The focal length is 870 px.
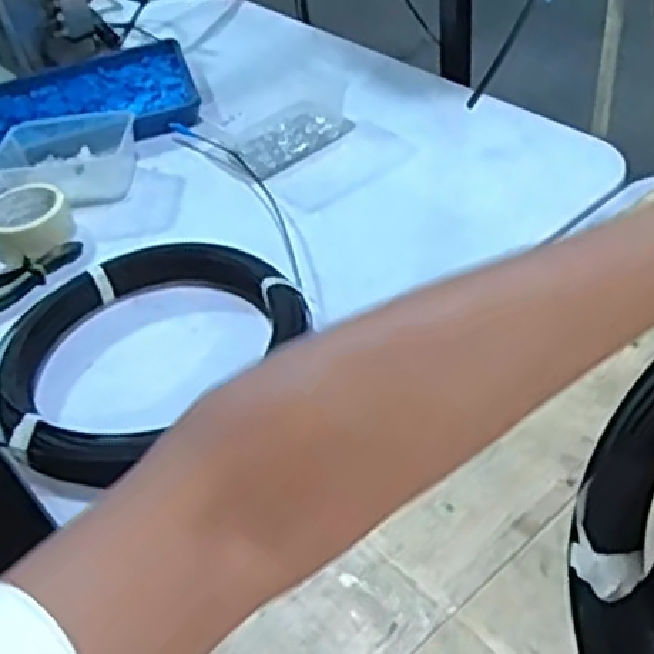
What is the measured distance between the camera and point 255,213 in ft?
3.509

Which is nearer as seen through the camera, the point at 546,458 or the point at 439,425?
the point at 439,425

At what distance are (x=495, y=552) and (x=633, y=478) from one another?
23.2cm

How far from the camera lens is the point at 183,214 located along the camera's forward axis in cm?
111.3

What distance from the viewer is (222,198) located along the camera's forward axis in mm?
1105

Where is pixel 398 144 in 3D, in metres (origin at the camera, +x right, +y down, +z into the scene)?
(0.094, -0.240, 1.125)

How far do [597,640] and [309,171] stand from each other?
77.3 centimetres

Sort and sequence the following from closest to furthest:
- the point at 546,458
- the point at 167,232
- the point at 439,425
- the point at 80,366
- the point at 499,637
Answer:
the point at 439,425
the point at 499,637
the point at 546,458
the point at 80,366
the point at 167,232

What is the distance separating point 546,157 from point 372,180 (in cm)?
21.8

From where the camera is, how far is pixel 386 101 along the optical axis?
1.178m

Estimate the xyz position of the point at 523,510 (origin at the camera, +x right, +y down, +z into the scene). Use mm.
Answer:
(152, 141, 676)

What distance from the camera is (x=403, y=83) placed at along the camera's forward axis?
1.205 metres

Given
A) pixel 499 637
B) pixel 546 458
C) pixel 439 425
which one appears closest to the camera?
pixel 439 425

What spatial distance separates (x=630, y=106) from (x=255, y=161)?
0.757 meters

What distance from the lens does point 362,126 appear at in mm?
1156

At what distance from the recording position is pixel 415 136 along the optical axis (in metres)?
1.124

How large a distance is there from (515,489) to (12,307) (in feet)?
2.002

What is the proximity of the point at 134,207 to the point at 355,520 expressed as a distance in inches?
35.12

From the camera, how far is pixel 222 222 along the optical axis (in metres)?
1.073

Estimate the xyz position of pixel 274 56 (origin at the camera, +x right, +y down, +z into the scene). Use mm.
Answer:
(-81, -419, 1325)

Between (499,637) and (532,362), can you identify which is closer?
(532,362)

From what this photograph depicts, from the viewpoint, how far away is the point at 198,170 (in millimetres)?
1165

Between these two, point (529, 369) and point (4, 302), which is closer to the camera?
point (529, 369)
